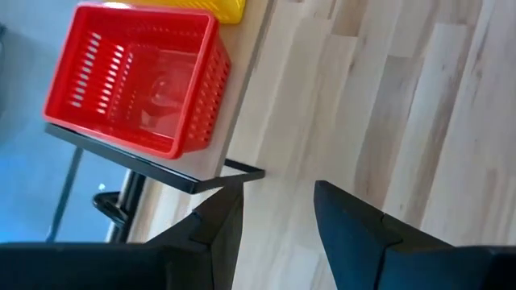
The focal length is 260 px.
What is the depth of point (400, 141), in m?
0.330
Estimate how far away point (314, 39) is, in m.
0.384
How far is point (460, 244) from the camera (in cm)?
29.6
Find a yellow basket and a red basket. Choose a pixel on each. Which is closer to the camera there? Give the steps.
Yellow basket: pixel (231, 13), depth ~ 24.1 cm
Red basket: pixel (140, 79), depth ~ 28.1 cm
Depths: 24.1 < 28.1
Closer to the camera: yellow basket
